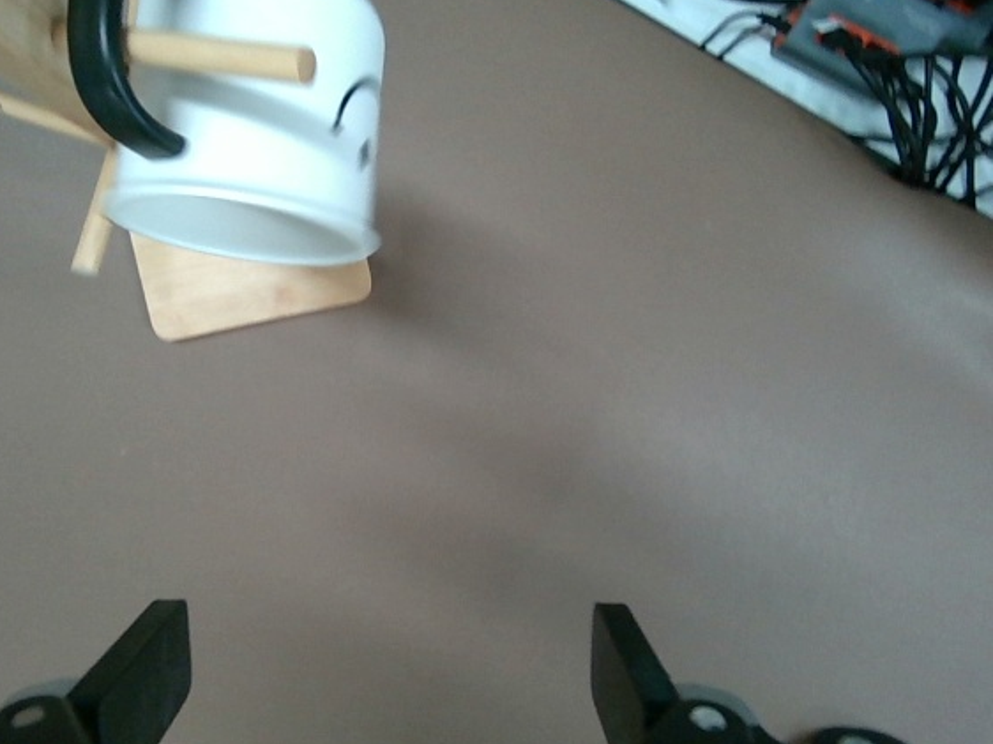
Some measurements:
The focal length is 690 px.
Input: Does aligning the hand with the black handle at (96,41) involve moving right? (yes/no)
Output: no
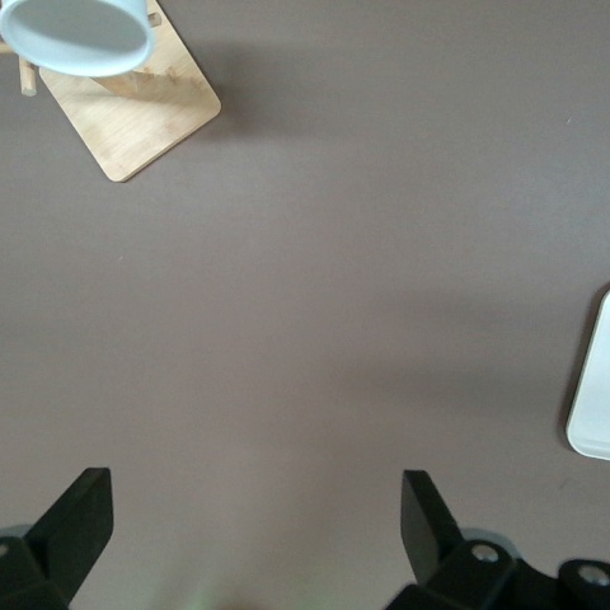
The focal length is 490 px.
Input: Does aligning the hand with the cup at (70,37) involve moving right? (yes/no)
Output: no
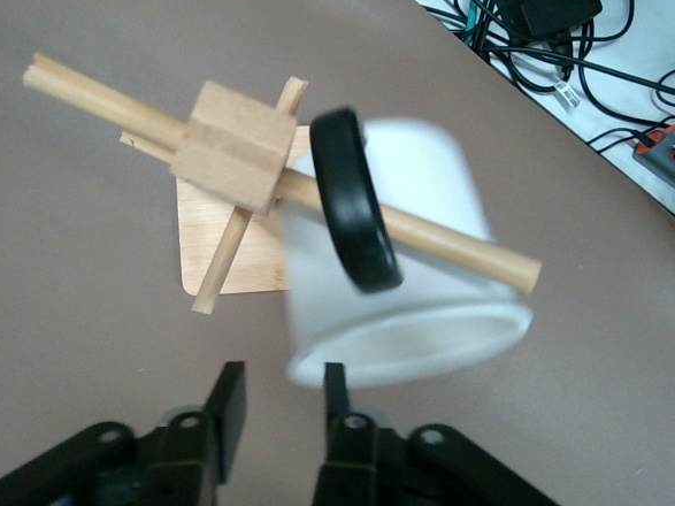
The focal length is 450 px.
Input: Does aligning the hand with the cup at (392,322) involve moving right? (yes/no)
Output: yes
